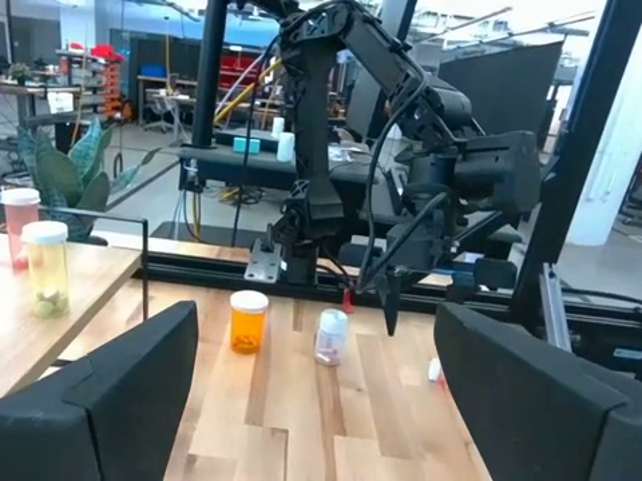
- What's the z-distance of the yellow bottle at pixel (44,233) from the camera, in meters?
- It's about 0.276 m away.
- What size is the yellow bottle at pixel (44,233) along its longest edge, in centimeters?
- That's around 6.6 cm.
